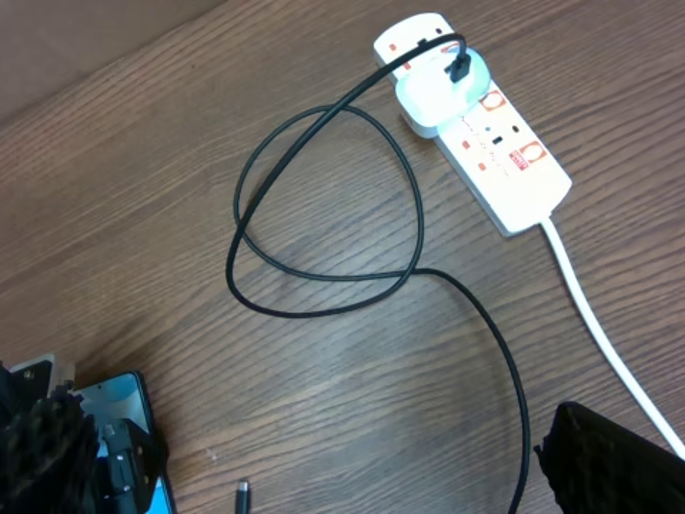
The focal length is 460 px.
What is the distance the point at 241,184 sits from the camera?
1.383ft

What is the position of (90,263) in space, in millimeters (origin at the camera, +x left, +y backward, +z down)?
(240, -431, 6)

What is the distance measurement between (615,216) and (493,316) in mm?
127

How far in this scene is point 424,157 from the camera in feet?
1.328

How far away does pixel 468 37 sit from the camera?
0.415 metres

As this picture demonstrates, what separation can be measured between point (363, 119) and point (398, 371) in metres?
0.223

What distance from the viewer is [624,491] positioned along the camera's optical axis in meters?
0.075

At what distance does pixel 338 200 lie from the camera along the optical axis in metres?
0.409

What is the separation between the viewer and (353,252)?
401mm

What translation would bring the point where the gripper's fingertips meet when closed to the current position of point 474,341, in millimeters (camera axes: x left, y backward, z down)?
(-110, -283, 34)

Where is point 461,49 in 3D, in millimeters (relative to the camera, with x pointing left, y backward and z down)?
(-88, -344, -154)

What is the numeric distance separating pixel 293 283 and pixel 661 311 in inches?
11.53

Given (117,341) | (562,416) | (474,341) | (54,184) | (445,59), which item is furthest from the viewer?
(54,184)

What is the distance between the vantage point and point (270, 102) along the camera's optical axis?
0.431m

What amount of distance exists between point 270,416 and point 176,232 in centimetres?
18.6

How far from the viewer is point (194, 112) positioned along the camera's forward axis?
440mm

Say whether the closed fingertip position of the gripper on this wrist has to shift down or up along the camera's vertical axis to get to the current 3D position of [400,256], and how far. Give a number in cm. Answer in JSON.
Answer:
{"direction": "up", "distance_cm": 3.5}

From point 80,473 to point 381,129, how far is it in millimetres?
367

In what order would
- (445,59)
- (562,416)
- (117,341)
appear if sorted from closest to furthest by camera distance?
1. (562,416)
2. (445,59)
3. (117,341)

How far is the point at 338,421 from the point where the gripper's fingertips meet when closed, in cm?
30.5

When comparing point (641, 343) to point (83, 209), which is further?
point (83, 209)

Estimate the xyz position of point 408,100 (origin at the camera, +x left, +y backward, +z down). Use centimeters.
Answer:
(-5.1, -36.0, -12.1)

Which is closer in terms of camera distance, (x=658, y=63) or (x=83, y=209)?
(x=658, y=63)

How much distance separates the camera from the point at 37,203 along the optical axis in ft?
1.470

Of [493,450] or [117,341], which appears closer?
[493,450]

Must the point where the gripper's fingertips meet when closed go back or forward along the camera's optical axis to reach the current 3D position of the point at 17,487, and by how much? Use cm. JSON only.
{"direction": "back", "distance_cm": 2.6}

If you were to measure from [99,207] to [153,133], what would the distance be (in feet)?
0.292
